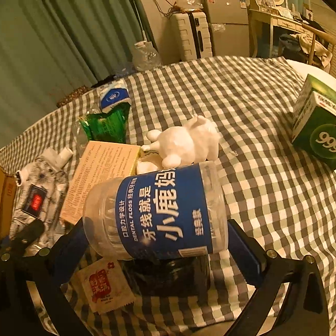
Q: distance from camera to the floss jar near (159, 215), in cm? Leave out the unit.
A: 7.8
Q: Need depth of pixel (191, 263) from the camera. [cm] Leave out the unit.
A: 9.9
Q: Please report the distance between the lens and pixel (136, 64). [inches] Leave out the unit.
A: 45.0
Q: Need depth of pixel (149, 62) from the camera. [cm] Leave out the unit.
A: 109.8
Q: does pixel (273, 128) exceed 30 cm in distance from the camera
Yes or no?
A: No.
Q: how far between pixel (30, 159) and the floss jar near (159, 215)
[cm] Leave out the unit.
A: 36.5
